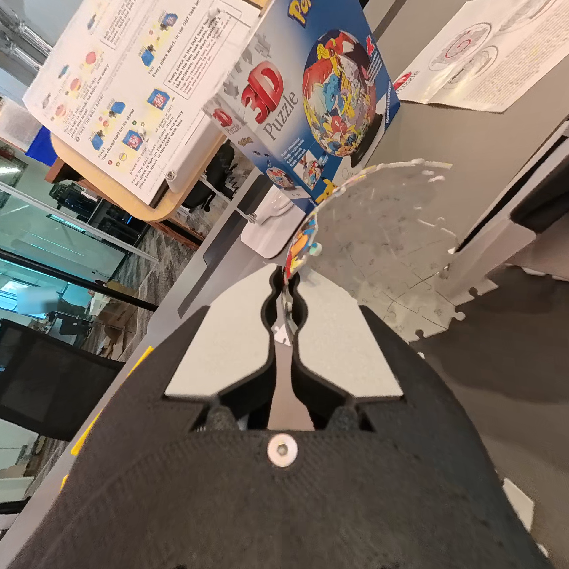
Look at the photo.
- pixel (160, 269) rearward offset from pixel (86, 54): 332.3 centimetres
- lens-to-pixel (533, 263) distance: 12.2 centimetres
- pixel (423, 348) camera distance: 18.8 centimetres
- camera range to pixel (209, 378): 6.7 centimetres
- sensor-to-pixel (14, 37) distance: 269.3 centimetres
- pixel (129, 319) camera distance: 363.9 centimetres
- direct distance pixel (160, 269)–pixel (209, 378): 406.5 centimetres
